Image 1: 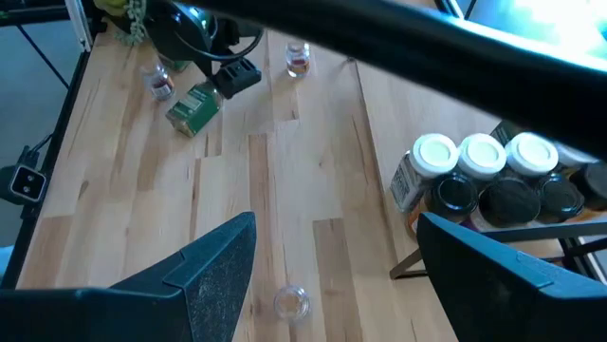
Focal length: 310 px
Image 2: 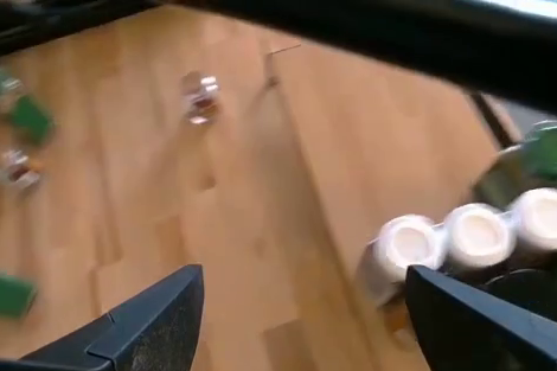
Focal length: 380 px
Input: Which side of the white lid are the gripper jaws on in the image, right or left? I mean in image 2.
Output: Left
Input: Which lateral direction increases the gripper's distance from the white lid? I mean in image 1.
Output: Left
